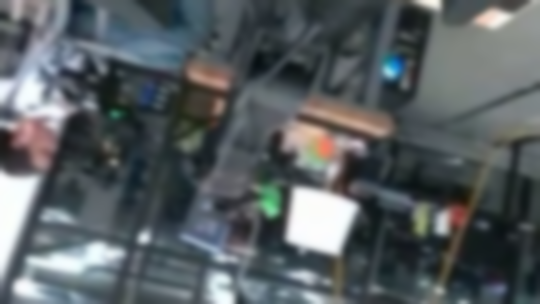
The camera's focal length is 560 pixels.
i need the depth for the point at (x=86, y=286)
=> 4.90 m
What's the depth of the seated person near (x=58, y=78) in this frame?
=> 2.16 m
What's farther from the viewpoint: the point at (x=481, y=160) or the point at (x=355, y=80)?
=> The point at (x=481, y=160)
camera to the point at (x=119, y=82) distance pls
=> 2.34 m
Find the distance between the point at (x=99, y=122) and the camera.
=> 2.35 m
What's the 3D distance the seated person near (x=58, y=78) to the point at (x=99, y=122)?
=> 0.26 m
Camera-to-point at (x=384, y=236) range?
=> 4.93 m
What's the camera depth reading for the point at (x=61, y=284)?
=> 4.87 m
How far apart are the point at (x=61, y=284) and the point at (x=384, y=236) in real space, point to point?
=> 2.65 m
